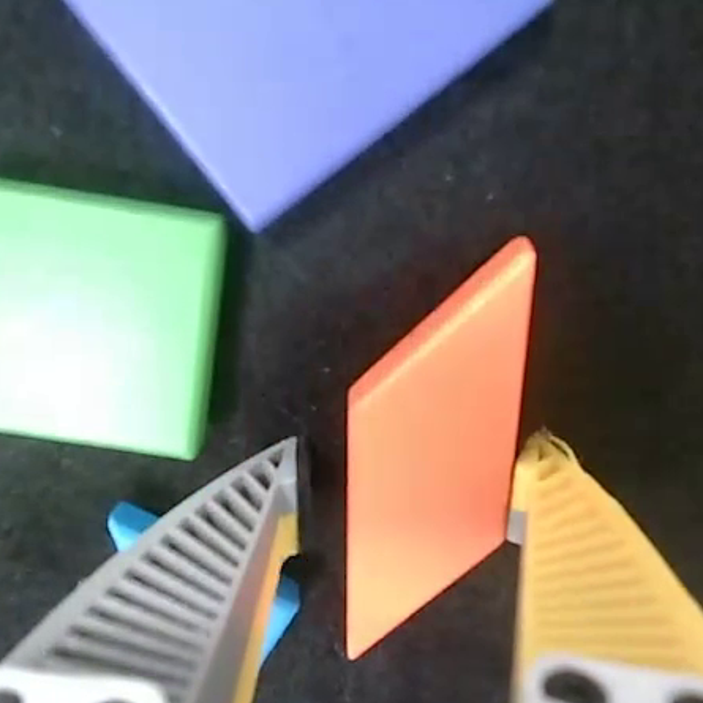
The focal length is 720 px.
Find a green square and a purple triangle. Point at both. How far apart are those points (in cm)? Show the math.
Green square: at (82, 316), depth ≈ 9.5 cm
Purple triangle: at (288, 76), depth ≈ 8.8 cm
Offset in the image plane ≈ 4.0 cm
Depth offset = 9.5 - 8.8 = 0.7 cm
Distance = √(offset in the image plane² + depth offset²) = √(4.0² + 0.7²) = 4.1 cm
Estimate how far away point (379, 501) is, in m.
0.107
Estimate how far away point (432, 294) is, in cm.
10.5
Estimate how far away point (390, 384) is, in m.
0.100
